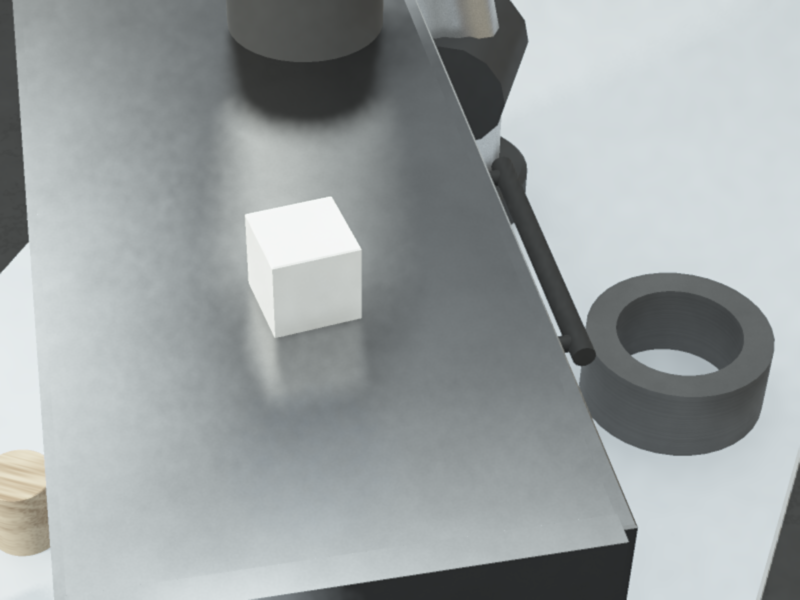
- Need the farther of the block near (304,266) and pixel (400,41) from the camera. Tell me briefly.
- Farther: pixel (400,41)
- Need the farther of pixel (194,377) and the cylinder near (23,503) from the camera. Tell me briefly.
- Farther: the cylinder near (23,503)
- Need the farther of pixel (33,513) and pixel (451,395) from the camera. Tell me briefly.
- Farther: pixel (33,513)
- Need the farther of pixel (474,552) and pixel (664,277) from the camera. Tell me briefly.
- Farther: pixel (664,277)
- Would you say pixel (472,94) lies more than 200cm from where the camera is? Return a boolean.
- False
